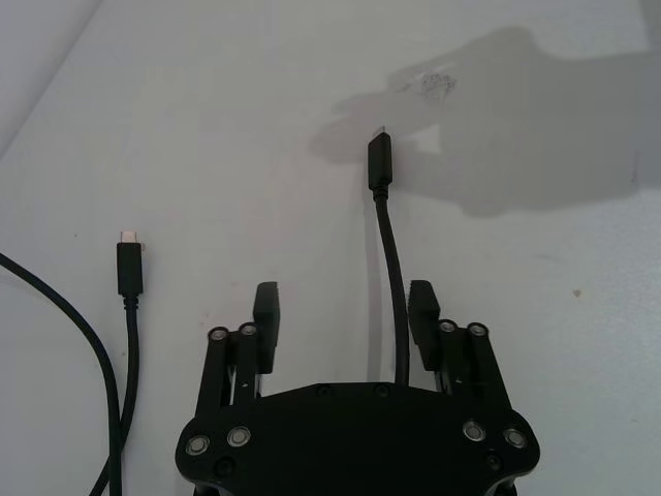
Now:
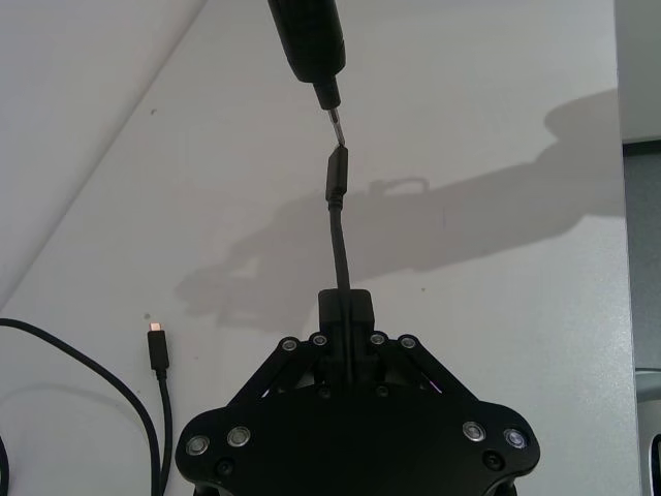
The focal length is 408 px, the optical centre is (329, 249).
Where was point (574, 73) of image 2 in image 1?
out of view
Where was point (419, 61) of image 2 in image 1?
out of view
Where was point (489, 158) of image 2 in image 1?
out of view
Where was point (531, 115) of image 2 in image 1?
out of view
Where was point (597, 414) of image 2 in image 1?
out of view
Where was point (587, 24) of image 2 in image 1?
out of view
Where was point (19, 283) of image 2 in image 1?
out of view
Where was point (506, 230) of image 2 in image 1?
out of view
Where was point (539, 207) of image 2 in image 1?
out of view
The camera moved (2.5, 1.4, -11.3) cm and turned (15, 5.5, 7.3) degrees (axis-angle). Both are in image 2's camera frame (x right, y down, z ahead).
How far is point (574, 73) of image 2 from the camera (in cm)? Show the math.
Match in image 1: out of view, so can't triangulate
Depth ≈ 36.3 cm
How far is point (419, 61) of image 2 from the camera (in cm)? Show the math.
Match in image 1: out of view, so can't triangulate
Depth ≈ 41.5 cm
